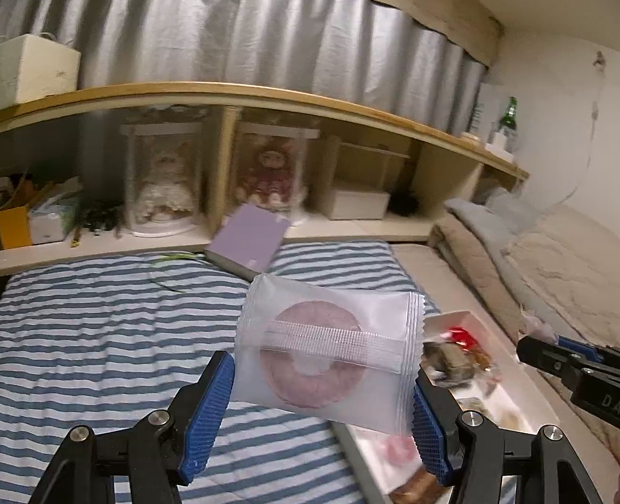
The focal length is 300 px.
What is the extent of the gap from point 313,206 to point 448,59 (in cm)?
75.4

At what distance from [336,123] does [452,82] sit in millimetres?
578

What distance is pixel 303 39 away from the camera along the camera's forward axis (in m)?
0.66

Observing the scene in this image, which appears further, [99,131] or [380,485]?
[99,131]

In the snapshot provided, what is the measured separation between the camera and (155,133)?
0.44m

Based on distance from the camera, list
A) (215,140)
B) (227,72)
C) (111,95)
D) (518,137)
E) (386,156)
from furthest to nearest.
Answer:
(518,137) > (386,156) > (227,72) > (215,140) > (111,95)

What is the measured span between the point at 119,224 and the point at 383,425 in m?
0.60

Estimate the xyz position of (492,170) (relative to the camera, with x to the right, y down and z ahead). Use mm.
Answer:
(649, -310, 902)

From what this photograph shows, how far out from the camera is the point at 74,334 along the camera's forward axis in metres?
0.28

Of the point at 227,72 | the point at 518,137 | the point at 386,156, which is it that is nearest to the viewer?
the point at 227,72

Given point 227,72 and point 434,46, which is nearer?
point 227,72

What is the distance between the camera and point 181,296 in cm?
39.2

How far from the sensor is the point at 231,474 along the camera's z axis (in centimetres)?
21.8

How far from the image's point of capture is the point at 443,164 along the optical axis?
843 millimetres

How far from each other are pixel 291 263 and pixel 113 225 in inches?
14.61

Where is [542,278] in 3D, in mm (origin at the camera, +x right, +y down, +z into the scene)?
(521, 45, 520)

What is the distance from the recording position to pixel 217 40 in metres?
0.58

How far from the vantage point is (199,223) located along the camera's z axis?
57.0 cm

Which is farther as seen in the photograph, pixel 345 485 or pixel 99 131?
pixel 99 131

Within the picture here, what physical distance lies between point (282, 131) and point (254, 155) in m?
0.11

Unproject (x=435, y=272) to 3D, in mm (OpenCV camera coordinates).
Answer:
(298, 44, 665)

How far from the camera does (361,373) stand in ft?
0.31

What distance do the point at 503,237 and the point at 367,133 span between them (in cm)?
44.2
